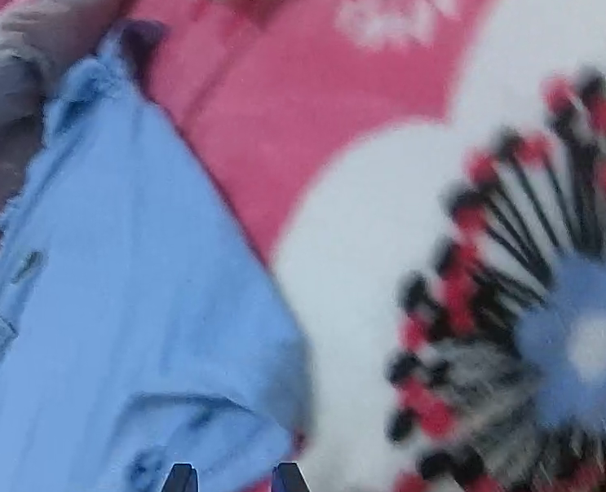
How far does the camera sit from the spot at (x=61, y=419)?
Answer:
315 millimetres
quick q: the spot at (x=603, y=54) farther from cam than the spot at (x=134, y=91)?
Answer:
nope
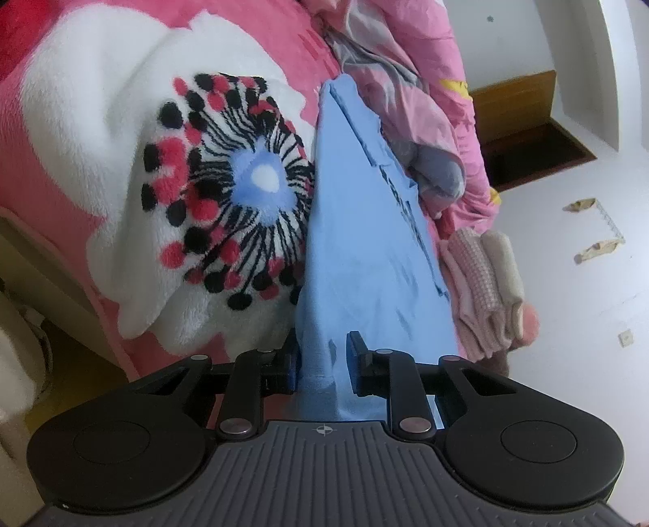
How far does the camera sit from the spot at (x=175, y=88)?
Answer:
93 millimetres
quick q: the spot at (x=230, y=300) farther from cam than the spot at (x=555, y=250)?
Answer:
nope
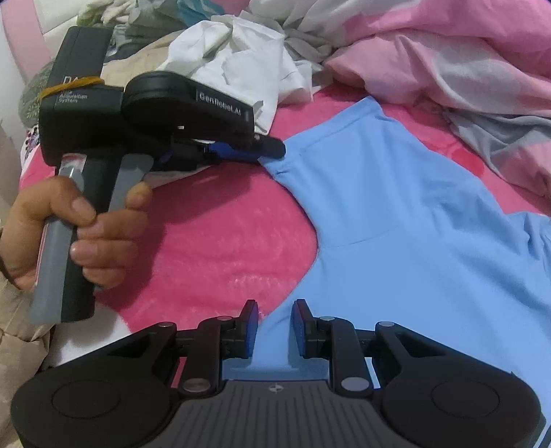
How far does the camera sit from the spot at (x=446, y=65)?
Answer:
231 millimetres
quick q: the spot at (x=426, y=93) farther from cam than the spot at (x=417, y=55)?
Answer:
yep
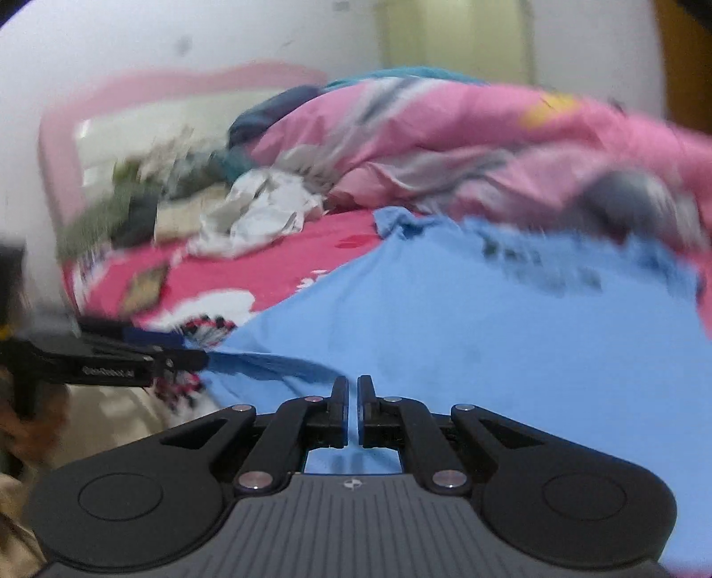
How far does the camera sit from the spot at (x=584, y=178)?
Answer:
426 millimetres
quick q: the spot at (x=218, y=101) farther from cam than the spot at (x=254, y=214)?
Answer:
yep
